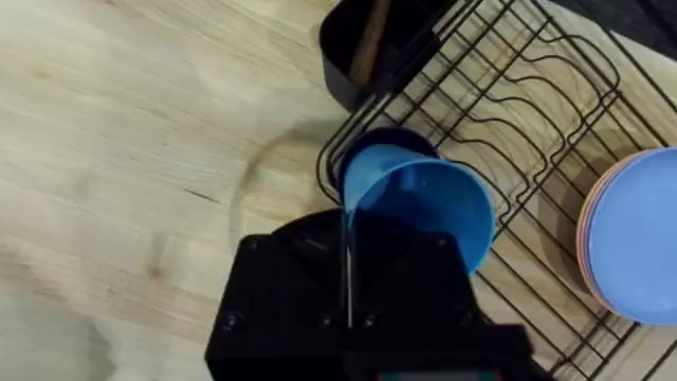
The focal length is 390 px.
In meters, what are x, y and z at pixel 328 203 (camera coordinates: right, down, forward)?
(-0.015, 0.019, 0.389)

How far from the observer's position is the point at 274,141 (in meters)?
0.378

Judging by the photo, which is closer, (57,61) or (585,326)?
(57,61)

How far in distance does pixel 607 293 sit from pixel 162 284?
434 mm

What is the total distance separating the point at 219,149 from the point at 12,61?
194 millimetres

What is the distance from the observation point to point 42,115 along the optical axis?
0.350m

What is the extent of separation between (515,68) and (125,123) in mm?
392

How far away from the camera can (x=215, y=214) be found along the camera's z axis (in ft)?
1.226

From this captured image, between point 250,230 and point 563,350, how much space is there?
366 mm

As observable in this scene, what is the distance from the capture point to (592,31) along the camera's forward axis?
41.2cm

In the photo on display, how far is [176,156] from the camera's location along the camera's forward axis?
1.203ft

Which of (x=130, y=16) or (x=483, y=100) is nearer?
(x=130, y=16)

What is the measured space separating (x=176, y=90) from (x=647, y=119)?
49.7 centimetres

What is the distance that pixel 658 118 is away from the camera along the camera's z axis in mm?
427

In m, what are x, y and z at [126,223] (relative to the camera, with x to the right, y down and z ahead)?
(-0.203, 0.036, 0.363)

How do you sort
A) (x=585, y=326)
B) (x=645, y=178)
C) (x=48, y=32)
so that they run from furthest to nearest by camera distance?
(x=585, y=326), (x=645, y=178), (x=48, y=32)

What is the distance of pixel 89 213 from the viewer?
35.8 cm

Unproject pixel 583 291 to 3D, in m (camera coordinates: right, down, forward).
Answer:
(0.267, 0.118, 0.429)

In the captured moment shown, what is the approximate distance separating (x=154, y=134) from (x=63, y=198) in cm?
10.0

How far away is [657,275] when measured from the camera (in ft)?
1.323

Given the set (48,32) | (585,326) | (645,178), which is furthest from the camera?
(585,326)

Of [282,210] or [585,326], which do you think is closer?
[282,210]

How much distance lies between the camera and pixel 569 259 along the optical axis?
0.424 meters
